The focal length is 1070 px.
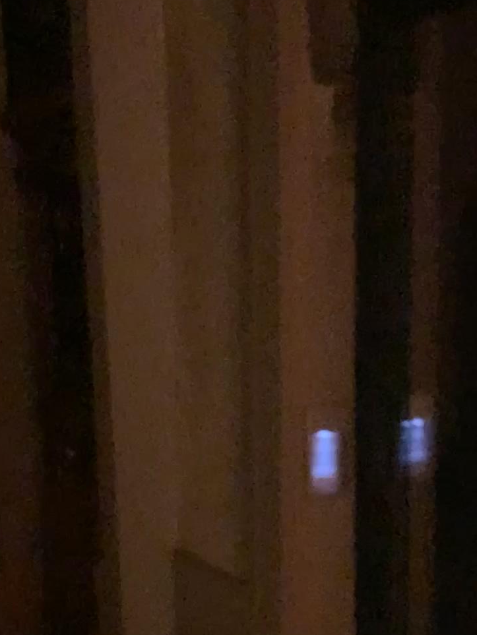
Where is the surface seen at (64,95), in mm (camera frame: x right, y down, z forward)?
(-544, -691, 3406)

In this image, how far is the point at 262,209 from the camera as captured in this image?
2.20 meters

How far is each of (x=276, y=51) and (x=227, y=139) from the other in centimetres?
27

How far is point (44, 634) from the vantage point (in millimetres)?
3941

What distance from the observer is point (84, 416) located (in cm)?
376

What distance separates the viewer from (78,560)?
3774mm

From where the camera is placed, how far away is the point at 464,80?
196 centimetres

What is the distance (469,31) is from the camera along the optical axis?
6.36ft

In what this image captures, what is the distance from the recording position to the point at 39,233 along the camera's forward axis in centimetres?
379

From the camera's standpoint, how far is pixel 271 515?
2220mm

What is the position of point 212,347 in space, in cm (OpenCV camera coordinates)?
(-6, 7, 244)

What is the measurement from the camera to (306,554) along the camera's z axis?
2220 mm

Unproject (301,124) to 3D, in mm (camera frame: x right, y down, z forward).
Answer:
(126, -382, 2150)
